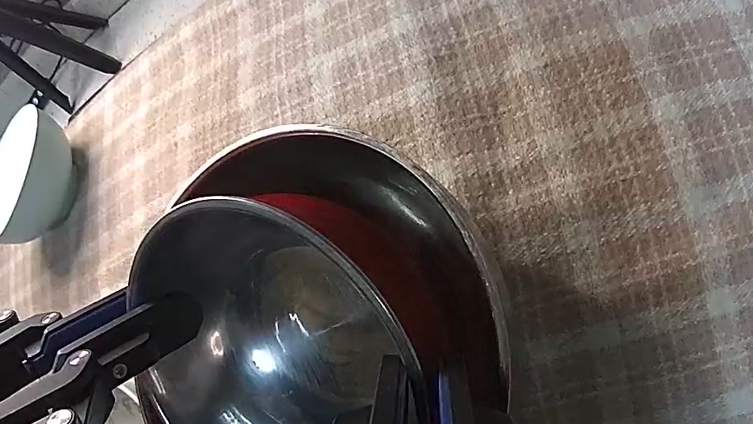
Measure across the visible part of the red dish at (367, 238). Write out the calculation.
Actual span ~ 5.4 cm
Opposite edges: (296, 193), (450, 341)
Span in pixels = sqrt((450 - 296)**2 + (341 - 193)**2) = 214 px
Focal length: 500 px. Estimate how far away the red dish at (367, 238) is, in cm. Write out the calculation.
Distance from the camera = focal length * actual span / span in pixels = 500 * 5.4 / 214 = 12.6 cm
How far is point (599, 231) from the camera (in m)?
0.18
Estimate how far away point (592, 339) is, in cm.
17.6
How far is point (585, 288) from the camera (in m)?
0.18
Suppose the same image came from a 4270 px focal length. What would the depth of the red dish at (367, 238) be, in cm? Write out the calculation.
Distance from the camera = focal length * actual span / span in pixels = 4270 * 5.4 / 214 = 107.7 cm
